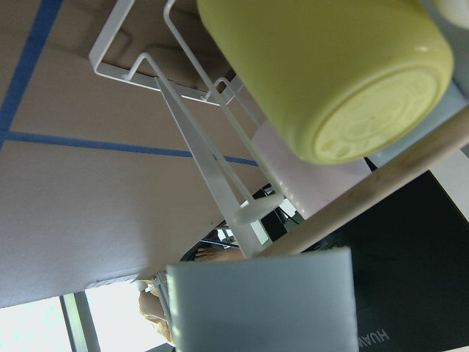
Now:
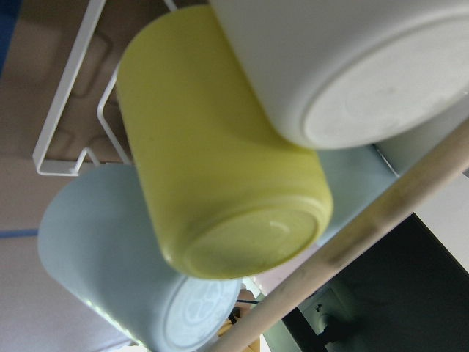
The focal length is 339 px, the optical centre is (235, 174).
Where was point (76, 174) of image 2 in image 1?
[129, 81]
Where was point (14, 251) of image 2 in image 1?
[54, 160]
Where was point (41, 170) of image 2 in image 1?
[98, 71]
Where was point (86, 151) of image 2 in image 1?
[144, 57]
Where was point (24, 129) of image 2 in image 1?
[87, 23]
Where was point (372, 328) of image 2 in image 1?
[374, 281]
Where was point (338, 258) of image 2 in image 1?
[417, 158]
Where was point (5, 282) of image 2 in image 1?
[40, 193]
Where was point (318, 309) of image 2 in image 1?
hidden
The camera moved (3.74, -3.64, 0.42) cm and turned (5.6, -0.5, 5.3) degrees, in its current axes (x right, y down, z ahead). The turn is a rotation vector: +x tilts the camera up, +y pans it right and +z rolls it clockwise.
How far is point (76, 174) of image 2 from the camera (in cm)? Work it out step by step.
Match in image 1: (129, 81)
Lens distortion: small
Without the rotation = (129, 81) rotated by (-5.6, 0.5, -5.3) degrees = (128, 126)
Shift in x = 128 - 76 = 52 px
Pixels from centre = 128 - 235 = -107 px
Depth = (focal length × move right - pixels from centre × move ahead) / shift = (339 × 3.74 - (-107) × 0.42) / 52 = (1267.86 - (-44.94)) / 52 = 1312.8 / 52 = 25.2 cm
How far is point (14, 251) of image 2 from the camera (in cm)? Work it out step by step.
Match in image 1: (54, 160)
Lens distortion: small
Without the rotation = (54, 160) rotated by (-5.6, 0.5, -5.3) degrees = (58, 210)
Shift in x = 58 - 14 = 44 px
Pixels from centre = 58 - 235 = -177 px
Depth = (focal length × move right - pixels from centre × move ahead) / shift = (339 × 3.74 - (-177) × 0.42) / 44 = (1267.86 - (-74.34)) / 44 = 1342.2 / 44 = 30.5 cm
